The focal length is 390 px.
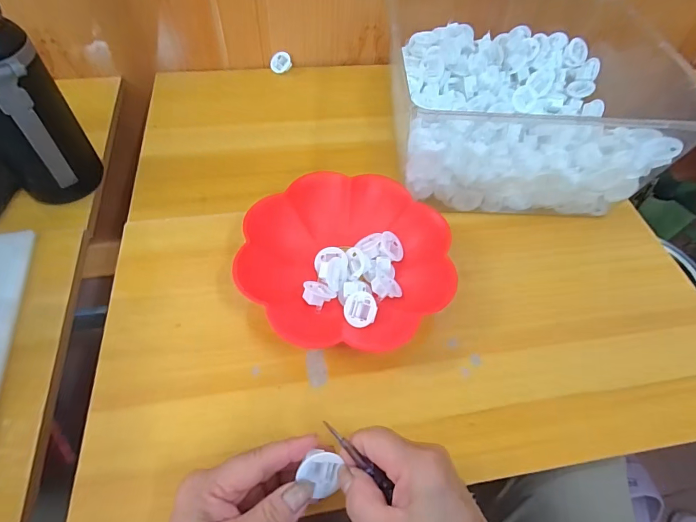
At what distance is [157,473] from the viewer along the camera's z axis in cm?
29.2

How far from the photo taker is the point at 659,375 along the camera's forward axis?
1.206ft

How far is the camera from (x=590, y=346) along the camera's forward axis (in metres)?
0.38

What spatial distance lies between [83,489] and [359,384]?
216 millimetres

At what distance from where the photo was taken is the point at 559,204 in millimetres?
453

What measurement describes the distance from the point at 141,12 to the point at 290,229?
1.333ft

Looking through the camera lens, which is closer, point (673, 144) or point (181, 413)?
point (181, 413)

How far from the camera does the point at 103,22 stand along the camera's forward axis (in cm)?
53.8

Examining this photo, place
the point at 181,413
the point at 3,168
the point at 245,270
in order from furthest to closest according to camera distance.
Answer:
the point at 3,168 > the point at 245,270 > the point at 181,413

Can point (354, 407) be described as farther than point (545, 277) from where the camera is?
No

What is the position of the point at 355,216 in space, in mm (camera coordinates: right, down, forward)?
(8, -49, 431)

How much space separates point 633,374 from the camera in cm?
37.0

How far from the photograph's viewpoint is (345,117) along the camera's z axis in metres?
0.56

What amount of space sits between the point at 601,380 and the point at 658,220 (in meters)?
0.59

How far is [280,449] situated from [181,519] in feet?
0.21

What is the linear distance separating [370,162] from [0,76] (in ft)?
1.23

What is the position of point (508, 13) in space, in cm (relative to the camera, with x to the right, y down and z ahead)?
(24.8, -38.3, 60.7)

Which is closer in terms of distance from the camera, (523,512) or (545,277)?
(523,512)

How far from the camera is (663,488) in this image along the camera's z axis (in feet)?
2.58

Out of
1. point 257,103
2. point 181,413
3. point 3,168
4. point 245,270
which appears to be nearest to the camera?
point 181,413

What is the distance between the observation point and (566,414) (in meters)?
0.34

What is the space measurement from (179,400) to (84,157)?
297mm

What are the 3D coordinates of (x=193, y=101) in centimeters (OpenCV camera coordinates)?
(-21.3, -21.9, 54.1)
